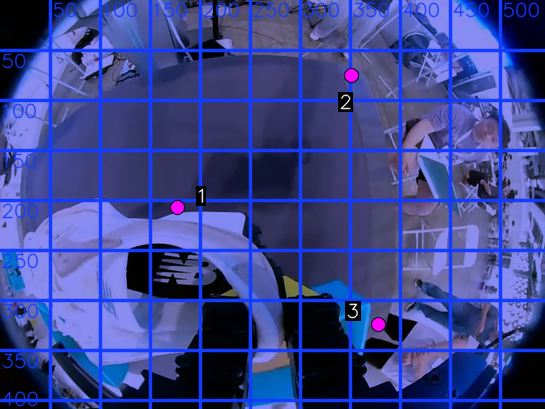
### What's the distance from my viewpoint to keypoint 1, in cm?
35.1 cm.

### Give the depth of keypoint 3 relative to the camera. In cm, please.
48.8 cm.

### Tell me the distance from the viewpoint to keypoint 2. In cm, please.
43.4 cm.

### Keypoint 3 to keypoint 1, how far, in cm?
76.3 cm.

